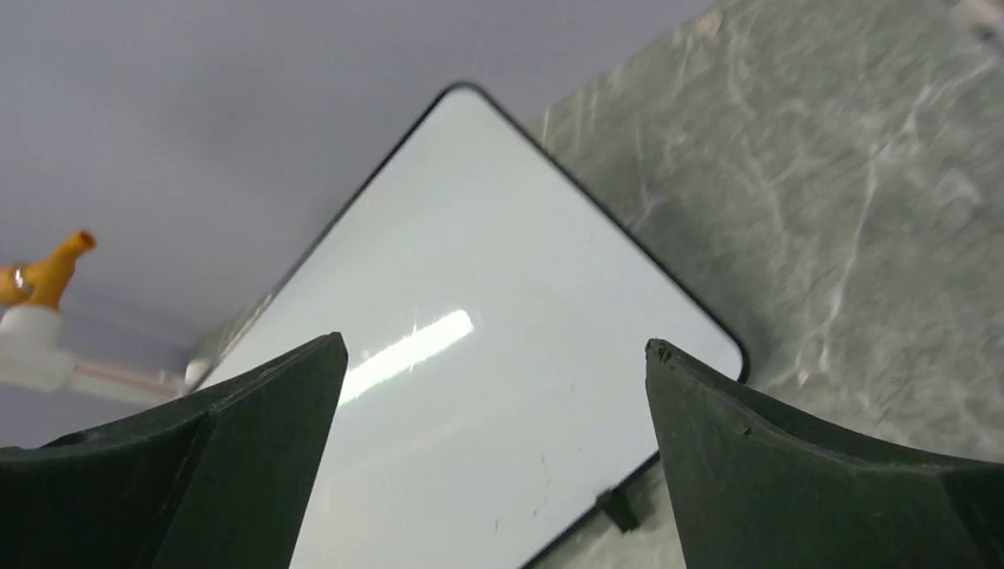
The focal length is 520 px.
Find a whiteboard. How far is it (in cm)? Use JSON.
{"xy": [496, 301], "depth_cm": 38.0}
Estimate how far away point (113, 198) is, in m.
0.65
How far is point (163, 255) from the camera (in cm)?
74.7
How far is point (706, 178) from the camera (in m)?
0.45
